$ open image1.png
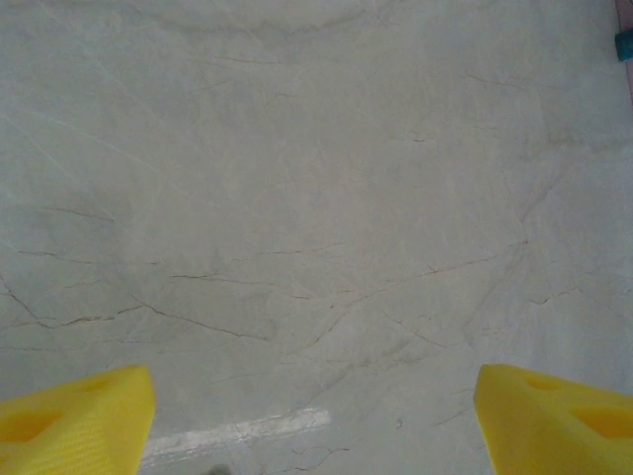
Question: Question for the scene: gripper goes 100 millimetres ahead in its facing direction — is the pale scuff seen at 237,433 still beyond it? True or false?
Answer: false

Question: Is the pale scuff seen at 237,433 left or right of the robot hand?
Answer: left

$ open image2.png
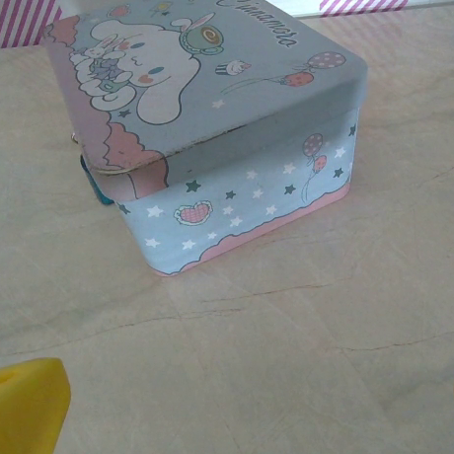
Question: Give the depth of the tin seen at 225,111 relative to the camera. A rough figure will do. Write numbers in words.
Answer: one hundred sixty-one millimetres

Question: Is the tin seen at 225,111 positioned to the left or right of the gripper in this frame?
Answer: left

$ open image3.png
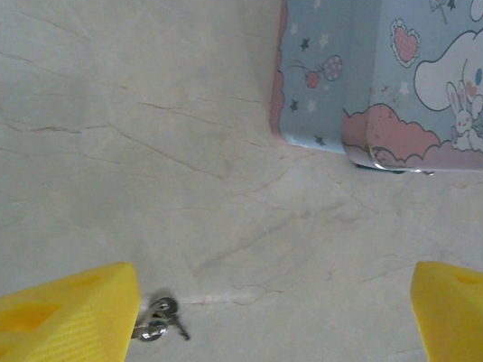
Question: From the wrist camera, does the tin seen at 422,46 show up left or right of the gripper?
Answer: right

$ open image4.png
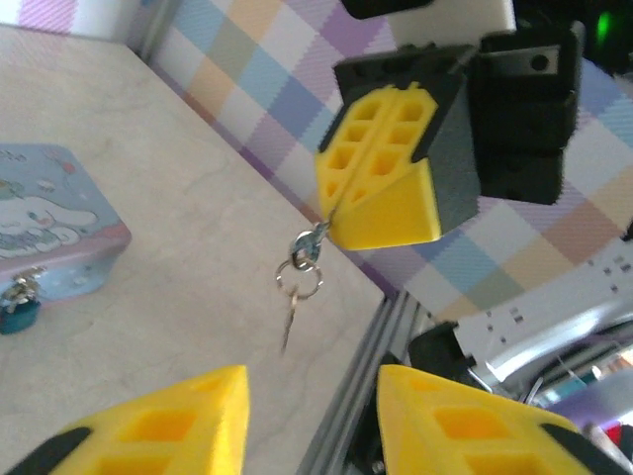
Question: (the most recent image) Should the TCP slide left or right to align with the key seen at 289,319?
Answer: left

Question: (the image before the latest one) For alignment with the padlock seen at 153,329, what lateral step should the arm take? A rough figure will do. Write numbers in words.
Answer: left by fifty-nine millimetres

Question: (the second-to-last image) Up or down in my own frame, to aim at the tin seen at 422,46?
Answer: up

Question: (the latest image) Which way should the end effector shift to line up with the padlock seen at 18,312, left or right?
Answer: left

